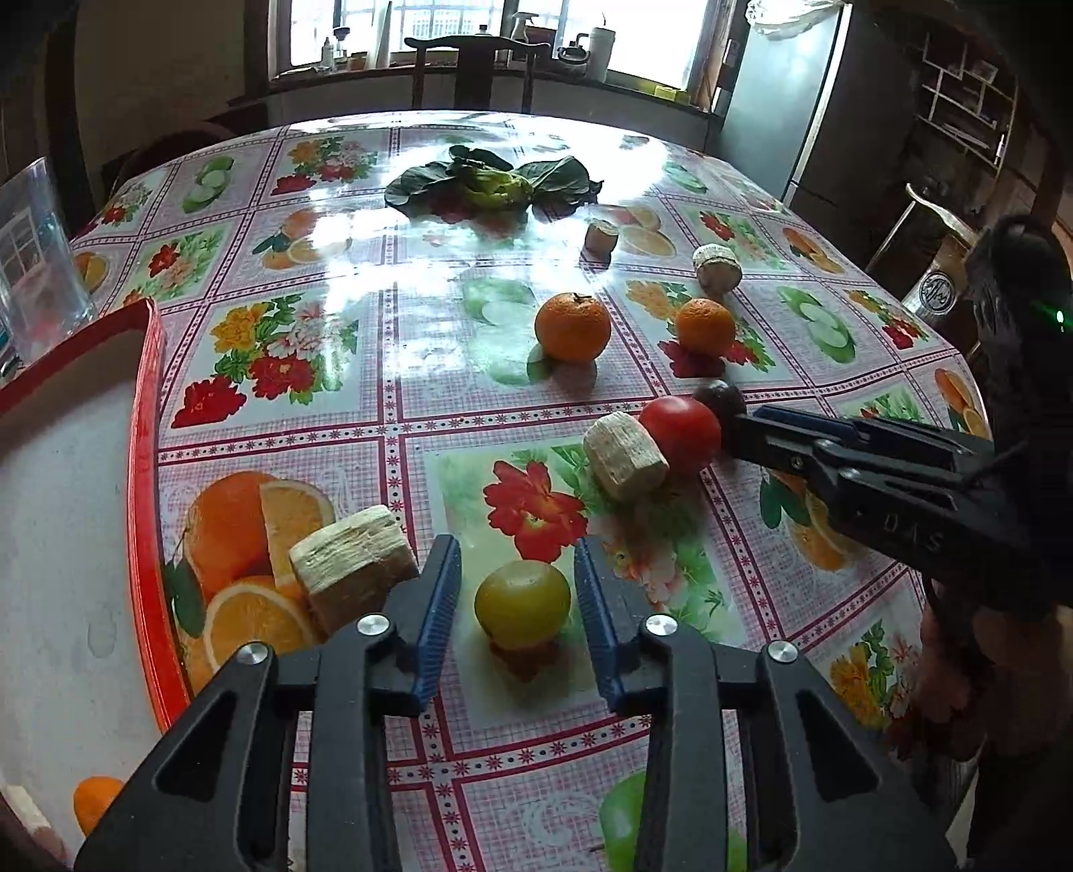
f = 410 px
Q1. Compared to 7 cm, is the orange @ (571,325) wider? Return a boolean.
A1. false

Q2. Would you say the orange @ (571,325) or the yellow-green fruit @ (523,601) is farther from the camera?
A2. The orange, I'd say.

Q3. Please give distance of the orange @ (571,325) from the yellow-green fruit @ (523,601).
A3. They're about 0.120 m apart.

